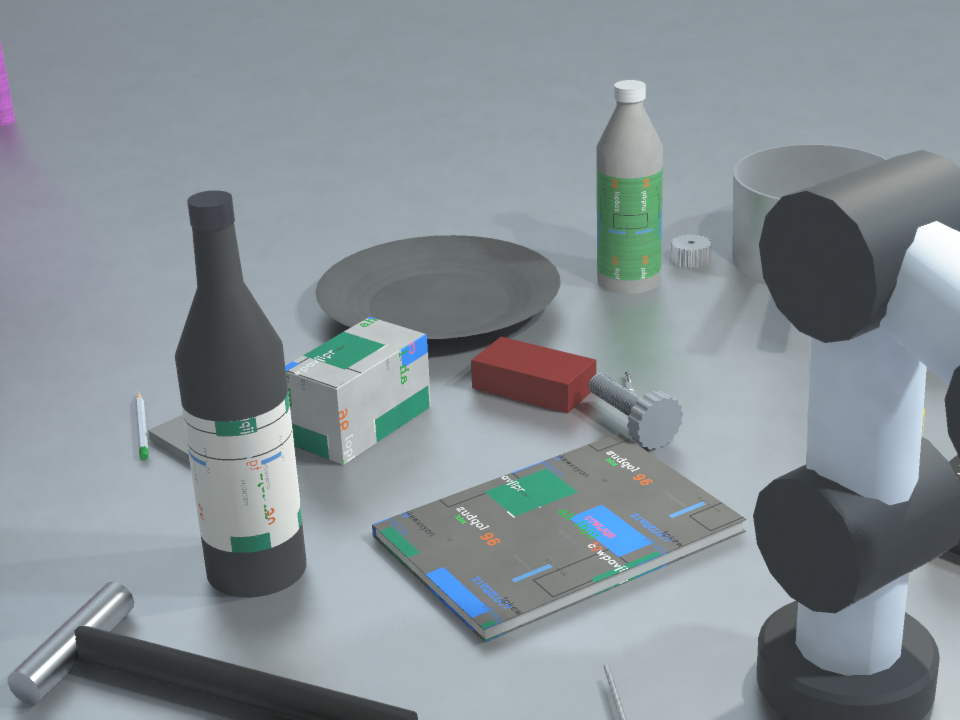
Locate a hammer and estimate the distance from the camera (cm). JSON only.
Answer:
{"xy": [178, 669], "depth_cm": 106.9}

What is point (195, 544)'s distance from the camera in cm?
124.0

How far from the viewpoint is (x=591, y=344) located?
4.969 ft

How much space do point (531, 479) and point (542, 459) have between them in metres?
0.05

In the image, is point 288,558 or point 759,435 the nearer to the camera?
point 288,558

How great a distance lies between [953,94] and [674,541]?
1.15m

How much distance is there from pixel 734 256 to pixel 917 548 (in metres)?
0.73

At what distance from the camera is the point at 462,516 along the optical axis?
1238 mm

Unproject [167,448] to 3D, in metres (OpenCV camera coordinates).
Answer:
(-0.269, 0.076, 1.369)

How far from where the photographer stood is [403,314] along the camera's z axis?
1.58m

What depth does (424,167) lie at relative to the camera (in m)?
1.95

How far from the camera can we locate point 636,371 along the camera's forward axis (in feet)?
4.80

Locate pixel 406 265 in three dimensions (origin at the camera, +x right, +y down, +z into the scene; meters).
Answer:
(-0.077, -0.099, 1.671)

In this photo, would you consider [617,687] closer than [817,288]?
No

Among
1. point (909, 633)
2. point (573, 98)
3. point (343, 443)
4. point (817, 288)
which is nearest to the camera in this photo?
point (817, 288)

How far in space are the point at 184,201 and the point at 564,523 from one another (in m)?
0.84

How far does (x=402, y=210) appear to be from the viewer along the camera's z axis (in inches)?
72.14

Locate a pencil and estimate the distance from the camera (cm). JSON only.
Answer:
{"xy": [141, 428], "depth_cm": 139.1}

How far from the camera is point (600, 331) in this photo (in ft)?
5.05
